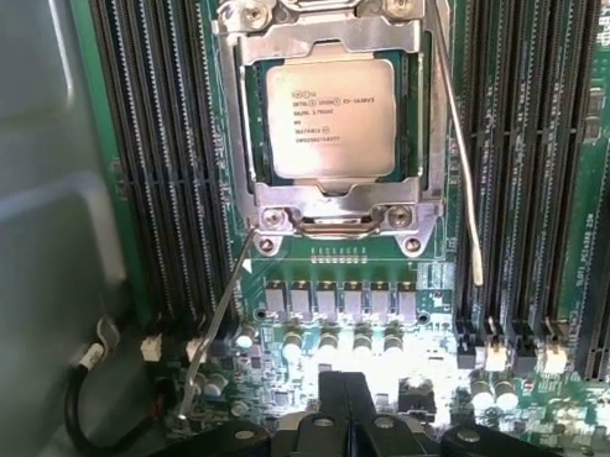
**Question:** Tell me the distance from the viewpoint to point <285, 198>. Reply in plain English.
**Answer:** It's about 17.6 cm away.

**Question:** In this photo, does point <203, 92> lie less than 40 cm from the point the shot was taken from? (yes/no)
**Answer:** Yes

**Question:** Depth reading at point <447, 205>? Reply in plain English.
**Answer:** It's about 17.3 cm away.

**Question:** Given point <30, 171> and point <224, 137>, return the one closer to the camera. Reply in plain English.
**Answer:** Pretty sure it's point <30, 171>.

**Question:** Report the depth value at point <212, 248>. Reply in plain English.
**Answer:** I'd estimate 19.3 cm.

